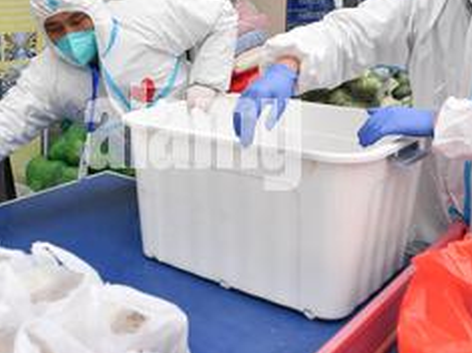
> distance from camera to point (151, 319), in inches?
Around 51.0 in.
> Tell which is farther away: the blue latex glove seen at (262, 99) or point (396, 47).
Point (396, 47).
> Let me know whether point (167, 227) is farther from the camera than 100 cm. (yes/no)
Yes.
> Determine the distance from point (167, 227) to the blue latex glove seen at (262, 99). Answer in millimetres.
Around 314 mm.
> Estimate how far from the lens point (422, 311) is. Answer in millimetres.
Around 1310 mm.
